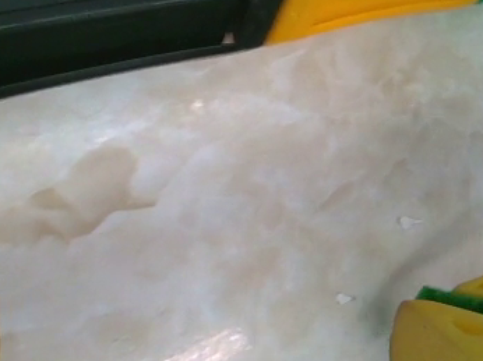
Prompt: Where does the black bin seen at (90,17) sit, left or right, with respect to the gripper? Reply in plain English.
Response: To reach the black bin seen at (90,17), the hand has to go left.

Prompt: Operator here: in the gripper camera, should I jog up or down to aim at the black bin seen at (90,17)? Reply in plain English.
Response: Pointing the TCP at the black bin seen at (90,17) means moving it in the image up.

